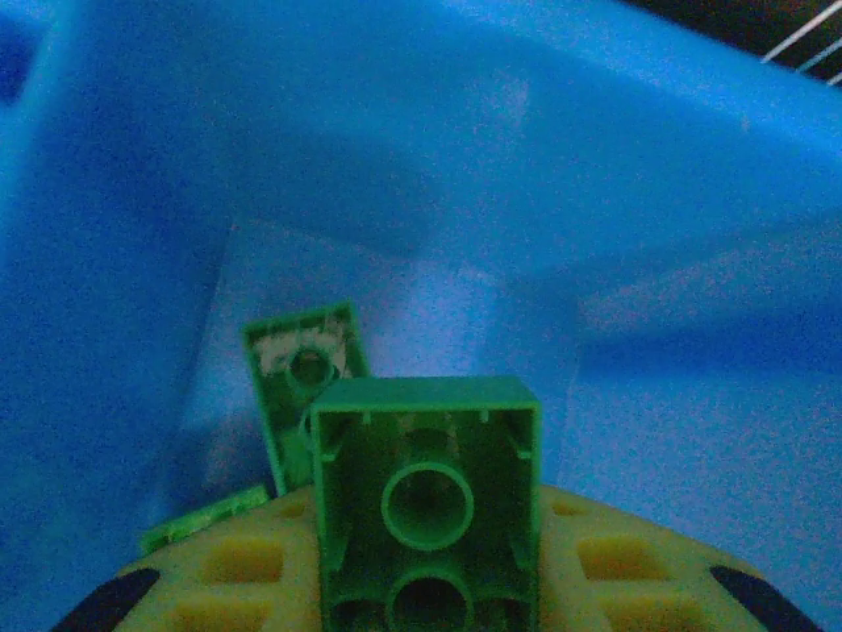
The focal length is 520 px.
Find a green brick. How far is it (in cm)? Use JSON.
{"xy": [428, 460], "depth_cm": 7.1}
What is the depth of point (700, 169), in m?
0.09
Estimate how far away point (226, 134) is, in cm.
11.3
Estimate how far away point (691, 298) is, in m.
0.14
